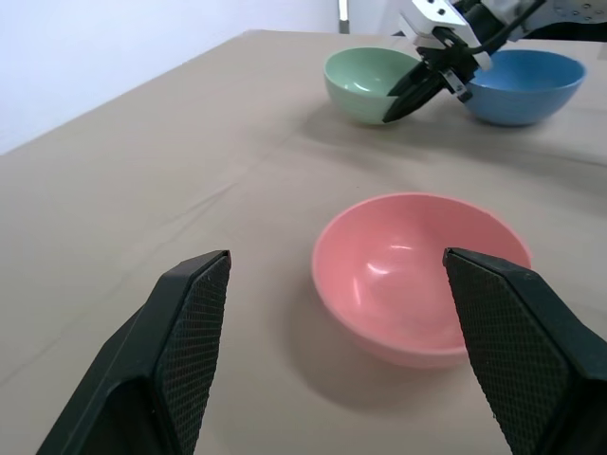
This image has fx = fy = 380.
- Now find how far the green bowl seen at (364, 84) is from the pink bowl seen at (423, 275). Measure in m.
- 0.308 m.
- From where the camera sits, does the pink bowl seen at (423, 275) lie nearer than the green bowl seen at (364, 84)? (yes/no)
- Yes.
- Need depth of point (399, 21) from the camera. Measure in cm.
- 35.0 cm.
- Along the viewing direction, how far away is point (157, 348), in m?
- 0.060 m.
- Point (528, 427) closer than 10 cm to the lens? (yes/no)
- Yes.
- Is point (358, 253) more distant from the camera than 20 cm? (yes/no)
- Yes.
